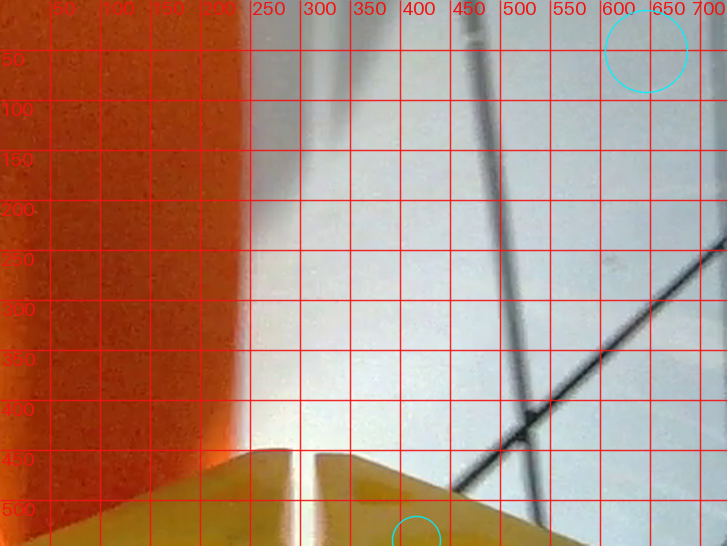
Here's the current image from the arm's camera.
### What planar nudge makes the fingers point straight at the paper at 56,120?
left by 2.7 cm; up by 4.2 cm

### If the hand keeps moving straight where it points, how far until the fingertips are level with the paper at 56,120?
1.3 cm

